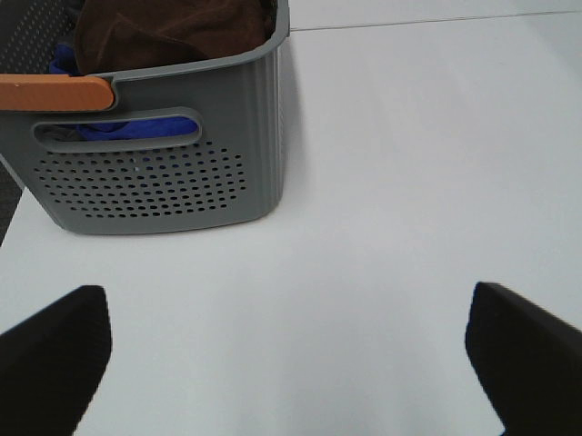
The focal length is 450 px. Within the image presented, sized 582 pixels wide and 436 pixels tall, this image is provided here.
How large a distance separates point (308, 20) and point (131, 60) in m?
0.352

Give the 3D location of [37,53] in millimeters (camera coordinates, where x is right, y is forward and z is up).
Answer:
(-263, 474, 152)

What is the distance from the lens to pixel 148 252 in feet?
1.430

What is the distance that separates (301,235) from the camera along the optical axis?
1.449 feet

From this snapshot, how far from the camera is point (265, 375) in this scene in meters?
0.355

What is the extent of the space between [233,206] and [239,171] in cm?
4.9

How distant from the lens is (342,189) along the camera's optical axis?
479 millimetres

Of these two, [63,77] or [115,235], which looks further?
[115,235]

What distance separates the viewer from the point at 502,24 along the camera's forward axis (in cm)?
68.5

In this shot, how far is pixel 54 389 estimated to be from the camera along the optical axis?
94 mm

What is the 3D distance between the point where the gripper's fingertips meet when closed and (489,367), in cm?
5.1

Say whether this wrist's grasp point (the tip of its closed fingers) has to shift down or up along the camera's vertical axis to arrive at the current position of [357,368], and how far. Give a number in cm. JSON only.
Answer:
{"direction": "down", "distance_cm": 10.3}

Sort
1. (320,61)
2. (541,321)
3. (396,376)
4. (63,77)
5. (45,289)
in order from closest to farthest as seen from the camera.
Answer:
(541,321)
(63,77)
(396,376)
(45,289)
(320,61)

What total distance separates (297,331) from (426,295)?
11.7 centimetres

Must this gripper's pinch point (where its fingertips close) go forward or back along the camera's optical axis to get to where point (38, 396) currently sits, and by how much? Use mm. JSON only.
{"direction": "back", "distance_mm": 32}

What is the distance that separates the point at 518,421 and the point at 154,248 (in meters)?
0.385

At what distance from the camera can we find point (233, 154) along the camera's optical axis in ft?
1.214

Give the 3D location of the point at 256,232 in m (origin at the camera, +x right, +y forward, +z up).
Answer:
(-0.032, 0.446, -0.035)

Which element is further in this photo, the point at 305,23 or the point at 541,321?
the point at 305,23

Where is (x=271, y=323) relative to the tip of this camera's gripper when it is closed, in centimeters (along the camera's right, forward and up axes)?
(-1.5, 26.2, -7.5)

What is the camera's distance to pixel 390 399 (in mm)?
339

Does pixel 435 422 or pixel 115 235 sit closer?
pixel 435 422

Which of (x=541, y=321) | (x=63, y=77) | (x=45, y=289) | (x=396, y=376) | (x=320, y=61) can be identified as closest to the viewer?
(x=541, y=321)

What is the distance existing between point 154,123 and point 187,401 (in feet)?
0.697

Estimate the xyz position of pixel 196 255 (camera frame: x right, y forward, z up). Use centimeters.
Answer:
(-8.9, 43.1, -5.5)

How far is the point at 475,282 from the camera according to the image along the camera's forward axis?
40.1 cm

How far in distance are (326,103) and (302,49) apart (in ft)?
0.430
